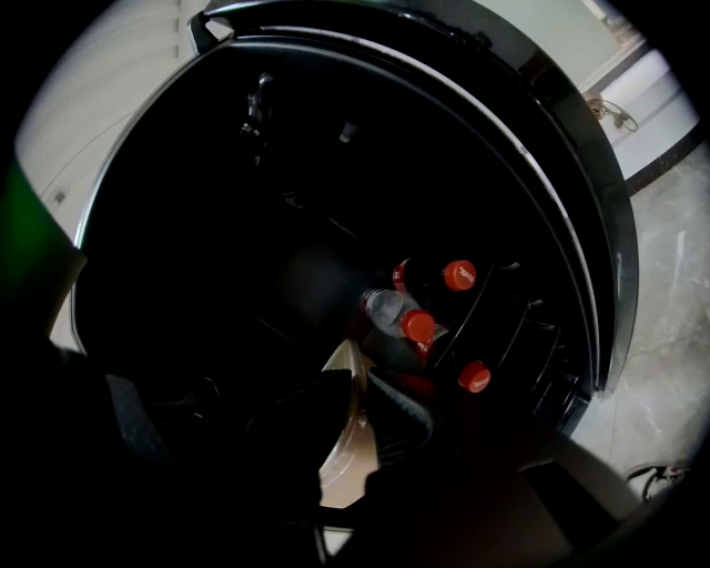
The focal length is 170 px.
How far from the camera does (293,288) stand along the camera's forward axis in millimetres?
377

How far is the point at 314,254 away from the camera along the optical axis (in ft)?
1.23

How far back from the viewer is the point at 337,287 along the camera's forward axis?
1.272 feet

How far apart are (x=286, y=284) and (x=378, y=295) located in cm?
22.3

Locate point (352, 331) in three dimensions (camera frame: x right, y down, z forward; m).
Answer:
(-0.013, 0.109, 0.397)

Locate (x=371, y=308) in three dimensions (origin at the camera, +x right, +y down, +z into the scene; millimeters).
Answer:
(23, 39, 278)

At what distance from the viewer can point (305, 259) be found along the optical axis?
37.4 centimetres

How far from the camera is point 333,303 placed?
389 millimetres

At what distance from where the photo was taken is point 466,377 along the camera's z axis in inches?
5.52

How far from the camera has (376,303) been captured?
274 mm

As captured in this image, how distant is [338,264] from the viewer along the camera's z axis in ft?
1.26
